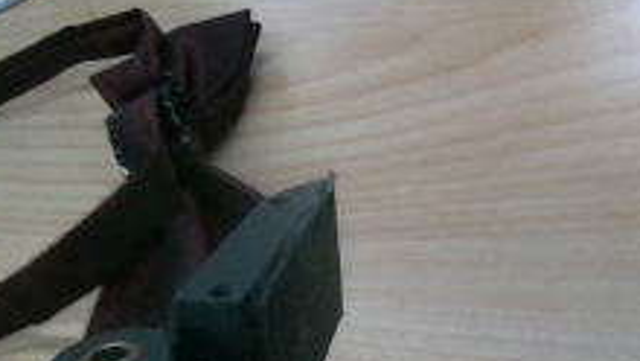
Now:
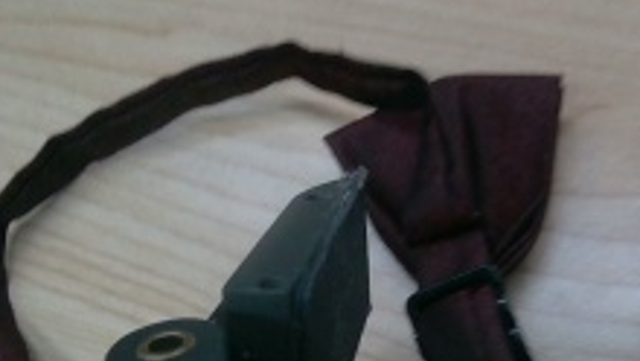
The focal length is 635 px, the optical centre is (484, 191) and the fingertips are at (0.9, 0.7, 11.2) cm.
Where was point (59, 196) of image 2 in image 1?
out of view
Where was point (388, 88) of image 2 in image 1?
[127, 30]
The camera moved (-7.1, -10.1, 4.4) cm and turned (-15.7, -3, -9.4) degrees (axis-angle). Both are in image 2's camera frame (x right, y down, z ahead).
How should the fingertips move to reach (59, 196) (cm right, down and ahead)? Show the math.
Same point in image 1: out of view, so can't triangulate
Estimated depth ≈ 17.7 cm
Right of the camera ≈ -12.0 cm
Down from the camera ≈ 0.1 cm
Offset = (right, down, depth) - fingertips = (-12.0, 0.1, 17.7) - (0.9, 0.7, 11.2) = (-12.9, -0.6, 6.5) cm
Would closing now pinch that exact spot? no
